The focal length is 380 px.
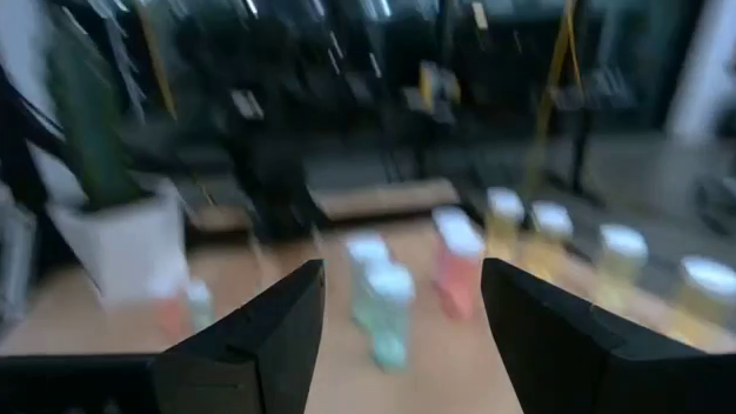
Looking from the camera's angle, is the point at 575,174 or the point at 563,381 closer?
the point at 563,381

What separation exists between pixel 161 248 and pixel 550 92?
10.264 feet

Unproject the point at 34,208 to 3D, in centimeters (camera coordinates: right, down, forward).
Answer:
(-50.0, 0.3, 57.2)

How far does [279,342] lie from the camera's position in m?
0.068

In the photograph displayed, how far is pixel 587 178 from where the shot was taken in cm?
347.3

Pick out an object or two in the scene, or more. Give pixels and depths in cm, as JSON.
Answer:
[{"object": "pink bottle", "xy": [457, 269], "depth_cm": 26.8}, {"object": "white planter", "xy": [124, 251], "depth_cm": 49.0}, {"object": "light-wood shelf", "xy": [414, 361], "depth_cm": 24.6}]

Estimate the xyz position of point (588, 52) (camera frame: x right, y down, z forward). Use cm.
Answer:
(243.9, -171.1, 414.4)

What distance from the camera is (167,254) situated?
0.538 m

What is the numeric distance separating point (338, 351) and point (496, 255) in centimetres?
17.3

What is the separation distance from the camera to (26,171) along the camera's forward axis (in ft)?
1.807

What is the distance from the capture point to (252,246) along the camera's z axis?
672mm

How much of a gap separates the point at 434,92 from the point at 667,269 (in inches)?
73.51

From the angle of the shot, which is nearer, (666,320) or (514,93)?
(666,320)

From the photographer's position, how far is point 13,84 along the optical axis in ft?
1.730

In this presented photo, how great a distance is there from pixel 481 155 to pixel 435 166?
0.462 metres

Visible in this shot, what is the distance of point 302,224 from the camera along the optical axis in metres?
0.698

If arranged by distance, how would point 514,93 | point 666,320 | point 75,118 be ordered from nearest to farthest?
point 666,320
point 75,118
point 514,93

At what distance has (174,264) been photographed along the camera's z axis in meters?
0.556
